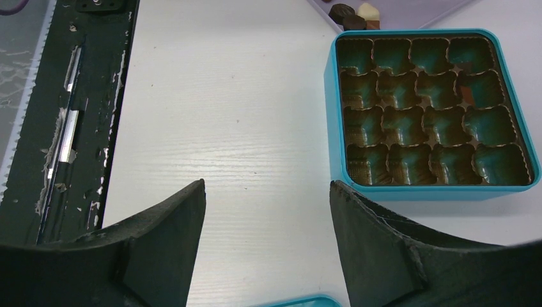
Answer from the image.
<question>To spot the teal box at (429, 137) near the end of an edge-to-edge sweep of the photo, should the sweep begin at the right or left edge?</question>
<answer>left</answer>
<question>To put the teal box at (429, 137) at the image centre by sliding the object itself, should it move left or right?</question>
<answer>left</answer>
